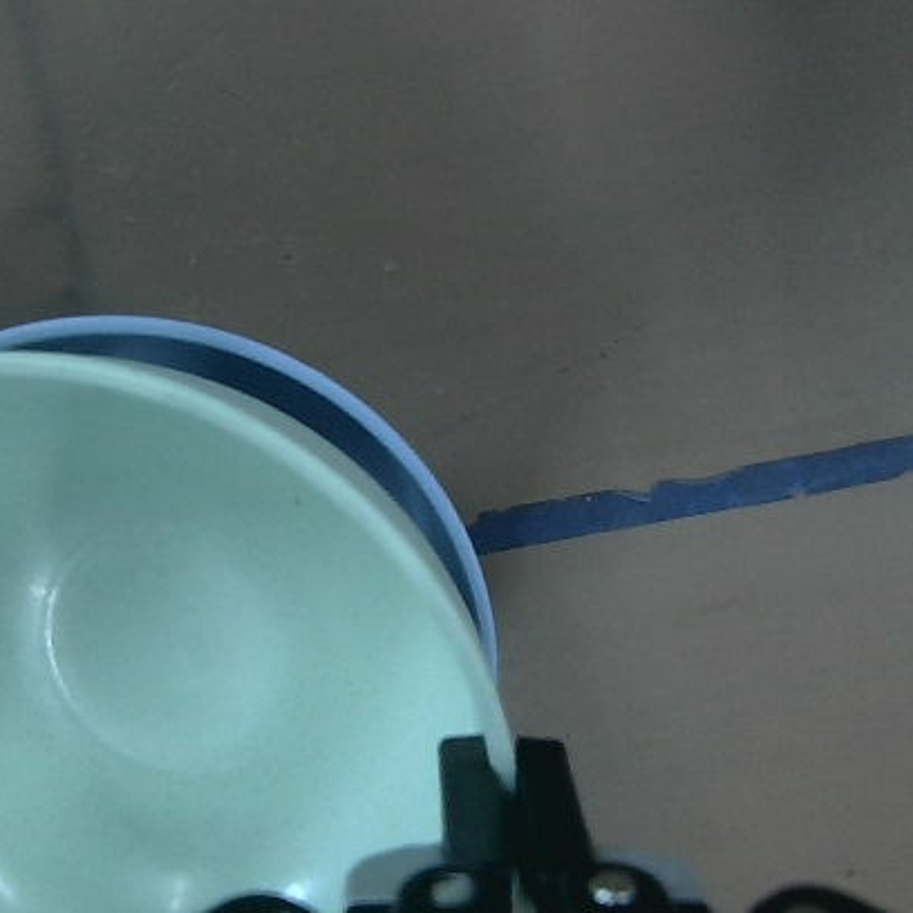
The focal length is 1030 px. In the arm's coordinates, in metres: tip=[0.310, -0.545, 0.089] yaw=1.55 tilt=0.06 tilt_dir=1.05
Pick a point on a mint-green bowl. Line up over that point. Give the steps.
Mint-green bowl: at (86, 659)
Spot straight below the gripper: (457, 626)
Error right in the image ≈ -0.077 m
Error up in the image ≈ 0.009 m, after correcting for the viewing angle (in raw pixels, the point is below the landing spot)
Image right, in the arm's axes = (cos(yaw), sin(yaw)) = (cos(1.55), sin(1.55)) = (0.021, 1.000)
Image up, in the arm's axes = (-sin(yaw), cos(yaw)) = (-1.000, 0.021)
Move = error right × image right + error up × image up = -0.077 × (0.021, 1.000) + 0.009 × (-1.000, 0.021) = (-0.011, -0.077) m
Target = tip + move = (0.310, -0.545) + (-0.011, -0.077) = (0.299, -0.622) m
Distance to move = √((-0.011)² + (-0.077)²) = 0.078 m
Lined up before moving (within 0.02 m)? 0.078 ≥ 0.02, so no
